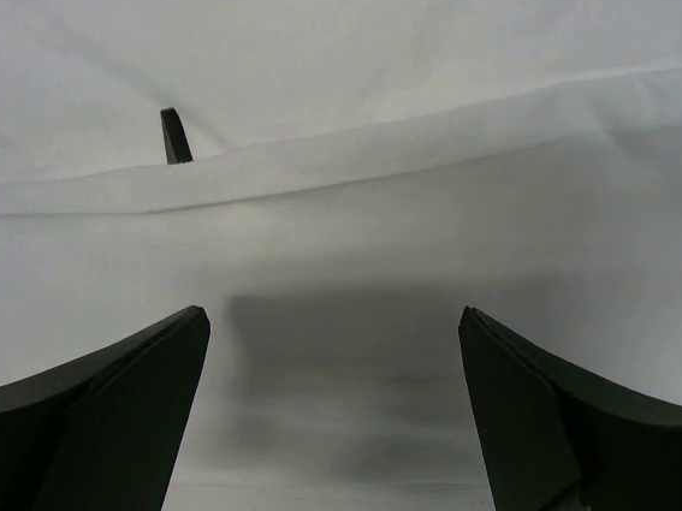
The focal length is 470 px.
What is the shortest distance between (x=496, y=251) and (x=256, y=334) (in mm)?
89

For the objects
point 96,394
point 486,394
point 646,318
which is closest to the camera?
point 96,394

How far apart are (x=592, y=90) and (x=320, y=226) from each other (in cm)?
9.3

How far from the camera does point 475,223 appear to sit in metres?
0.151

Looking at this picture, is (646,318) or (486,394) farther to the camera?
(646,318)

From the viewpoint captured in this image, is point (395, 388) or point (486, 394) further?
point (395, 388)

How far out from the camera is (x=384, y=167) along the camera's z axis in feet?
0.500

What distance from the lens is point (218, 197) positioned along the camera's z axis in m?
0.164

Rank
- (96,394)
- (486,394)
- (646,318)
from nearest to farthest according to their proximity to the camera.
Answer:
(96,394) < (486,394) < (646,318)

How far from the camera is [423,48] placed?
14.3 centimetres

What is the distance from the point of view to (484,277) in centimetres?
15.4

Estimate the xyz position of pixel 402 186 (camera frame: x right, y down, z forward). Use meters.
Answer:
(0.020, -0.022, 0.153)

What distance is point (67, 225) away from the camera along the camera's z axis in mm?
176

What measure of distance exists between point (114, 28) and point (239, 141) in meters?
0.055

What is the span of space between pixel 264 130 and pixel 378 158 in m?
0.039

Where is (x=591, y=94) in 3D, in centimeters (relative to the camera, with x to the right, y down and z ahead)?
(7.4, -4.8, 13.8)

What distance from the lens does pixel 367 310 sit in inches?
6.44

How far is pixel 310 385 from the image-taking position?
17.4 centimetres

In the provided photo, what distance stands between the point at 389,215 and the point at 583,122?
0.214 ft

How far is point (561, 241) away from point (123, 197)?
151 mm

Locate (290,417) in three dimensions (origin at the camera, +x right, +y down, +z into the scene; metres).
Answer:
(-0.019, 0.062, 0.178)

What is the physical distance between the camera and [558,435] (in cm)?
7.9
